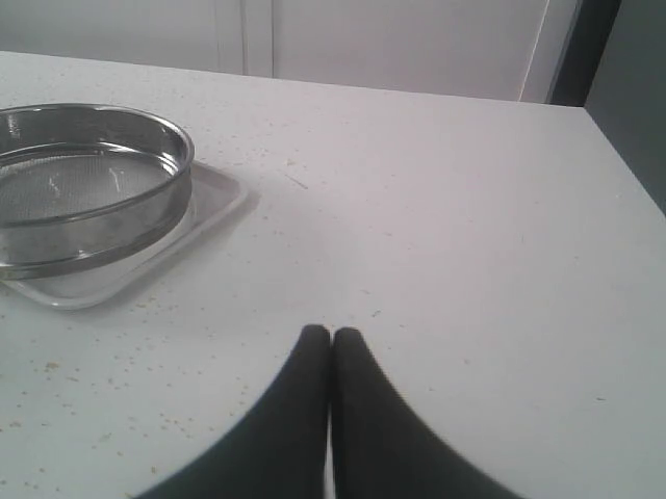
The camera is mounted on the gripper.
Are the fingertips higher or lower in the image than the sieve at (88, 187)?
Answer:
In the image, the fingertips appear lower than the sieve at (88, 187).
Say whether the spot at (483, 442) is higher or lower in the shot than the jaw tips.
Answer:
The spot at (483, 442) is lower in the shot.
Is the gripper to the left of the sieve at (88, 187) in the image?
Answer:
No.
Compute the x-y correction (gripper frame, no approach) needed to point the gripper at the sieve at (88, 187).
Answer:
Go 20.9 centimeters left and 5.4 centimeters down.
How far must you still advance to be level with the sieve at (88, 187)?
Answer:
Around 34.0 centimeters forward.
